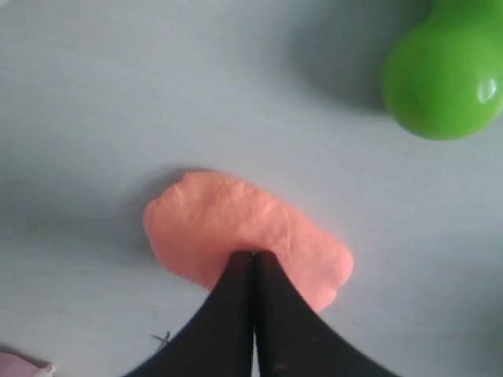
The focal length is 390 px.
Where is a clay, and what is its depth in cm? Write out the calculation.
Position in the image: (212, 215)
Opposite edges: (152, 200), (337, 287)
Span in pixels = √((337 - 152)² + (287 - 200)²) = 204 px
Real span ≈ 6.5 cm
Depth = focal length × real span / span in pixels = 390 × 6.5 / 204 = 12.4 cm
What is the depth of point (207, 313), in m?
0.08
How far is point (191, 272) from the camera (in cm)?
12.6
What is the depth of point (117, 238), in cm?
13.5
